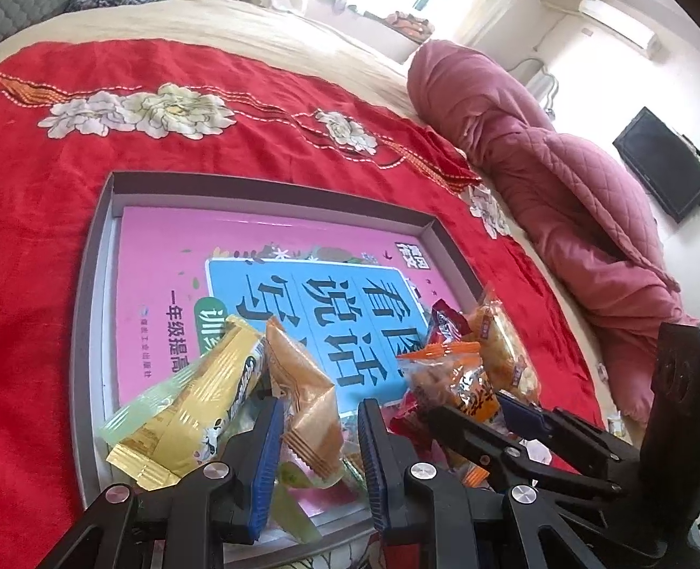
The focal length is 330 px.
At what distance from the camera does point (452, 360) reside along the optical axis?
172 millimetres

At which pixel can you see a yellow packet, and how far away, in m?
(193, 411), 0.096 m

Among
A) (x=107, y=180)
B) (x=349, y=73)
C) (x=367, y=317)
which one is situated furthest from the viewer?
(x=349, y=73)

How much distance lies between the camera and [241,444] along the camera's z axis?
85 mm

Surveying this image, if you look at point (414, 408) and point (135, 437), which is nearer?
point (135, 437)

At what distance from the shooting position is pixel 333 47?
3.002ft

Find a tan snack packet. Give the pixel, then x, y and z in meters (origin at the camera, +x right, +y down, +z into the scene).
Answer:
(306, 389), at (-0.017, 0.042, 0.126)

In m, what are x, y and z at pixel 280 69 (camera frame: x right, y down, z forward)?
(-0.112, -0.382, 0.489)

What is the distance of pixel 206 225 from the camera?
0.21 meters

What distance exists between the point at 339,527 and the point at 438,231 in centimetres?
28.5

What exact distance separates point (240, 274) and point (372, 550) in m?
0.18

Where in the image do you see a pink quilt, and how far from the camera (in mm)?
(573, 184), 557 mm

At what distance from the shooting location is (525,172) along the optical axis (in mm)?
660

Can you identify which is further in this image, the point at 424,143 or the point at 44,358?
the point at 424,143

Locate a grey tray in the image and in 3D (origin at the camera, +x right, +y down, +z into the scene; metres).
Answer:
[85,297], at (-0.123, 0.003, 0.120)

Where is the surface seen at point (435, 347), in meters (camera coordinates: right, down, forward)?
(0.049, 0.035, 0.183)

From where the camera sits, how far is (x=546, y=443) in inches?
6.40

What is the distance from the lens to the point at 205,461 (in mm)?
89

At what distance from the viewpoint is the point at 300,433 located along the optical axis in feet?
0.37

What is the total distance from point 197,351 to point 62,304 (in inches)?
3.21

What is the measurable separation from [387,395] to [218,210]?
0.574 ft
